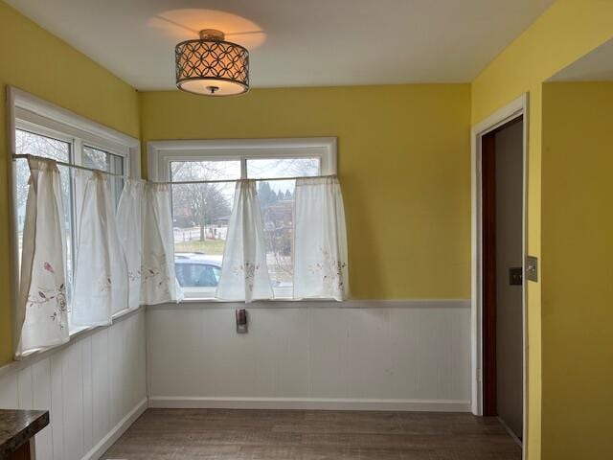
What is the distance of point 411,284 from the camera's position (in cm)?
311

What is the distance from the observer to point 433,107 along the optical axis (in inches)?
120

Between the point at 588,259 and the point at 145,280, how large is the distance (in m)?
2.69

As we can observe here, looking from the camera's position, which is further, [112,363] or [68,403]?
[112,363]

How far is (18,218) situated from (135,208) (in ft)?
3.09

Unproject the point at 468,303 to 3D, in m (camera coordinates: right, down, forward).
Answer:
(1.16, 0.52, 3.08)

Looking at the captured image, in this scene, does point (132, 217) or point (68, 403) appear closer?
point (68, 403)

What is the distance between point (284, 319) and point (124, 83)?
2.00 metres

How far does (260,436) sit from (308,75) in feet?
7.88

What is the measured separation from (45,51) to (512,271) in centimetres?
310

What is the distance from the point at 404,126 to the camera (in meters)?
3.07

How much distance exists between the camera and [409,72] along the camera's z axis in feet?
9.23

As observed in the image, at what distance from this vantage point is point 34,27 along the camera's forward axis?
80.8 inches

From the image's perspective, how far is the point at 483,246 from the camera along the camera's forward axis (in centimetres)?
296

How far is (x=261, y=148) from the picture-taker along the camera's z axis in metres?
3.17

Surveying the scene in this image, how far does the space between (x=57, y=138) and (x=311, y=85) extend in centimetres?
166

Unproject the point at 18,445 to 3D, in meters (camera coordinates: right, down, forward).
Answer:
(-0.78, 0.58, 1.16)

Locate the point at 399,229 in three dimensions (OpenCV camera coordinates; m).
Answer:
(0.67, 0.00, 3.10)

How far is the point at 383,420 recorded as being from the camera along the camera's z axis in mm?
3002

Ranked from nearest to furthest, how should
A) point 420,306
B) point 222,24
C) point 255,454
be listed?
point 222,24 < point 255,454 < point 420,306

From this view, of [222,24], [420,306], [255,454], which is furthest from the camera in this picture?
[420,306]

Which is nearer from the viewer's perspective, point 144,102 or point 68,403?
point 68,403

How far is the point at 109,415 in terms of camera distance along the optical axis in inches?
107
